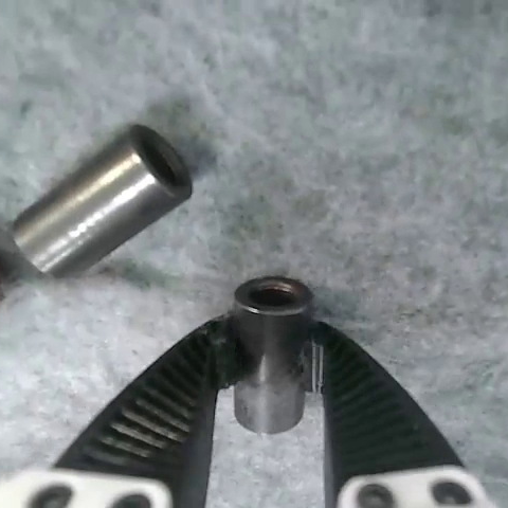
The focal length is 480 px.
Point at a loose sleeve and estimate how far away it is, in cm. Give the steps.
Location: (102, 216)
Edges: (30, 265), (175, 149)
Span in the image = √((175 - 30)² + (265 - 149)²) = 186 px
Real span ≈ 3.8 cm
Depth = focal length · real span / span in the image = 480 · 3.8 / 186 = 9.8 cm
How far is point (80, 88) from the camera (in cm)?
10.0
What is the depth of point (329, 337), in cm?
11.2
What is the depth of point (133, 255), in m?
0.11
